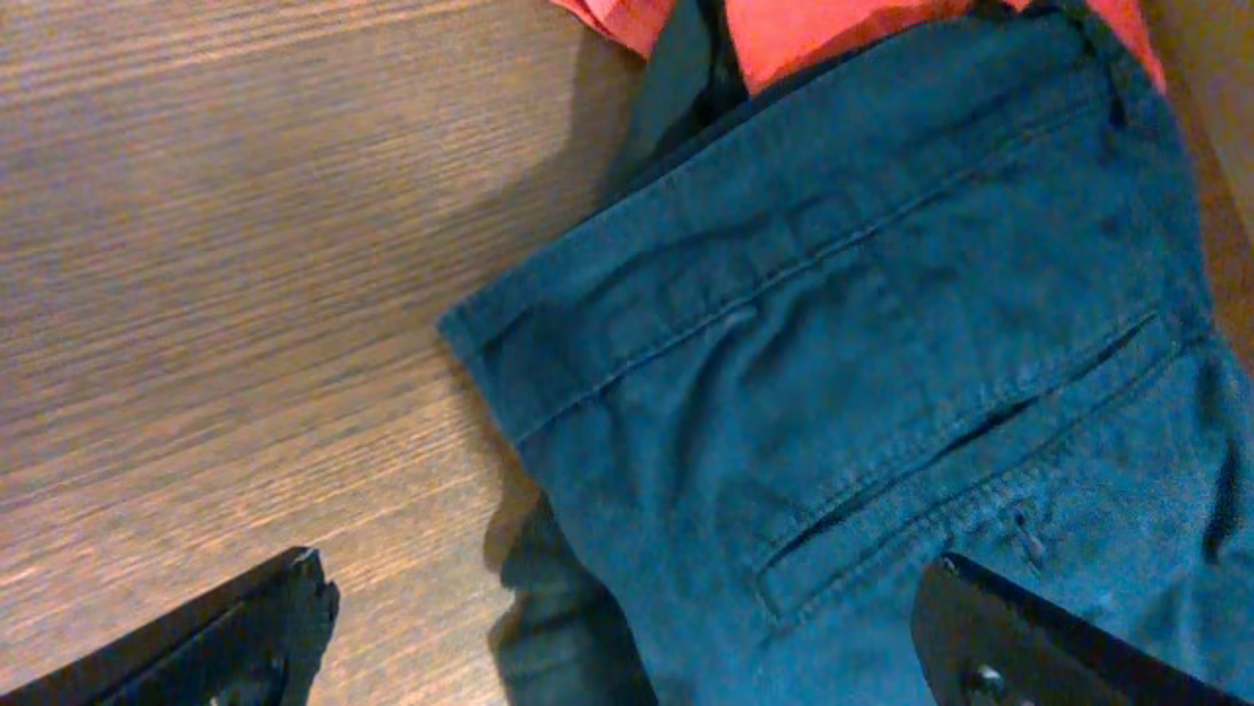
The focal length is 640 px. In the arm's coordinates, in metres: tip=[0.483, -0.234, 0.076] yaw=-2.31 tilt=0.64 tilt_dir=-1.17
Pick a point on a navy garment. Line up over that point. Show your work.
Navy garment: pixel (859, 361)
Where the gripper would land: (541, 528)
Offset right in the image ≈ 0.071 m
Offset up in the image ≈ 0.041 m
Image right, in the arm's axes = (cos(yaw), sin(yaw)) = (cos(-2.31), sin(-2.31)) = (-0.674, -0.739)
Image up, in the arm's axes = (-sin(yaw), cos(yaw)) = (0.739, -0.674)
Move = offset right · image right + offset up · image up = 0.071 · (-0.674, -0.739) + 0.041 · (0.739, -0.674) = (-0.018, -0.080) m
New position = tip + move = (0.483, -0.234) + (-0.018, -0.080) = (0.465, -0.314) m
Length of the move = √((-0.018)² + (-0.080)²) = 0.082 m
Lined up to begin with (within 0.02 m)? 0.082 ≥ 0.02, so no
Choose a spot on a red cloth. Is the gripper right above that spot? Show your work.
Red cloth: pixel (794, 32)
Where the gripper would land: (541, 528)
Offset right in the image ≈ 0.061 m
Offset up in the image ≈ 0.132 m
Image right, in the arm's axes = (cos(yaw), sin(yaw)) = (cos(-2.31), sin(-2.31)) = (-0.674, -0.739)
Image up, in the arm's axes = (-sin(yaw), cos(yaw)) = (0.739, -0.674)
Move = offset right · image right + offset up · image up = 0.061 · (-0.674, -0.739) + 0.132 · (0.739, -0.674) = (0.056, -0.134) m
New position = tip + move = (0.483, -0.234) + (0.056, -0.134) = (0.539, -0.368) m
Length of the move = √(0.056² + (-0.134)²) = 0.145 m
Lined up (within 0.02 m)? 0.145 ≥ 0.02, so no
